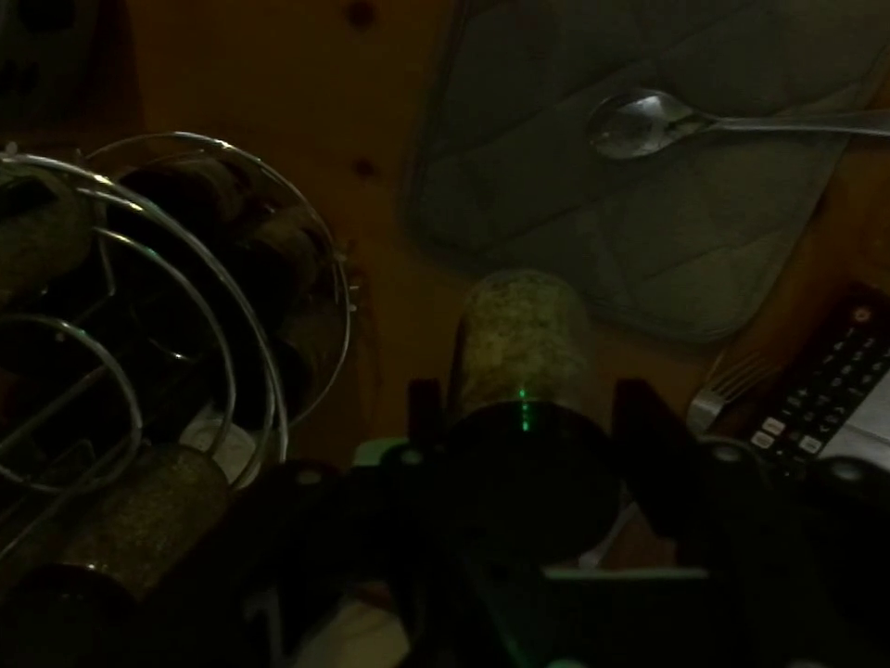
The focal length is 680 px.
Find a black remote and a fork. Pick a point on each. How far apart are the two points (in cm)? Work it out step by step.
Black remote: at (855, 346), depth ≈ 36.4 cm
Fork: at (731, 383), depth ≈ 41.1 cm
Offset across the image ≈ 4.9 cm
Depth offset = 41.1 - 36.4 = 4.7 cm
Straight-line distance = √(offset across the image² + depth offset²) = √(4.9² + 4.7²) = 6.8 cm
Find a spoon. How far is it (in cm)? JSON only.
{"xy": [641, 119], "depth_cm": 35.1}
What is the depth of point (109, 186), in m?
0.25
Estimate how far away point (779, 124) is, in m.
0.34
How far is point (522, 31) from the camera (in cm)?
34.7
